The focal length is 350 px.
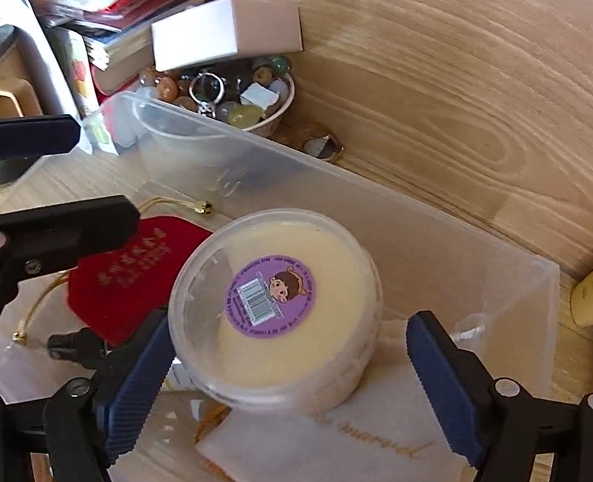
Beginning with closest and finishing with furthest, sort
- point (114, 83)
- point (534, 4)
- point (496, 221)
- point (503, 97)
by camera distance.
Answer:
point (534, 4) < point (503, 97) < point (114, 83) < point (496, 221)

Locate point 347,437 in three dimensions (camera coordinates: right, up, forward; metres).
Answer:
(0.020, -0.077, 0.121)

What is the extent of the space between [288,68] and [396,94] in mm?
78

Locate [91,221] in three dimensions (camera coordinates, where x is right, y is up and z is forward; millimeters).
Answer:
(-60, 5, 91)

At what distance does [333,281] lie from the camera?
105 mm

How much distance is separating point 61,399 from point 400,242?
149mm

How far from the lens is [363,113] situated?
236 millimetres

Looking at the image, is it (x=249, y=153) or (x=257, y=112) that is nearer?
(x=249, y=153)

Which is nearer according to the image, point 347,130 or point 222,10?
point 222,10

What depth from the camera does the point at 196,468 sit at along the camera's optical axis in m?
0.141

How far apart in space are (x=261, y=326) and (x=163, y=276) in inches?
2.78

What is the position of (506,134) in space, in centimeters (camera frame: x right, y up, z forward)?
(13.6, 6.7, 18.8)

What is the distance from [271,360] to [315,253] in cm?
3.6

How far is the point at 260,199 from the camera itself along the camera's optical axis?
0.633 feet

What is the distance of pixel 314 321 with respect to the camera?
100 millimetres

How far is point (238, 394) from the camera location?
0.091 m

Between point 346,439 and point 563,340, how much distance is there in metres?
0.188

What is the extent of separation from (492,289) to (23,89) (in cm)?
30.4

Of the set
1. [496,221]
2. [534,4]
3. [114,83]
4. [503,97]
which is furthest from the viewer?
[496,221]

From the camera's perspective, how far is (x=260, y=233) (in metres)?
0.120

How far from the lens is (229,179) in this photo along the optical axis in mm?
196

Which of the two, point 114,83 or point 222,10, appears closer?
point 222,10

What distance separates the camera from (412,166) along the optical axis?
24.5cm
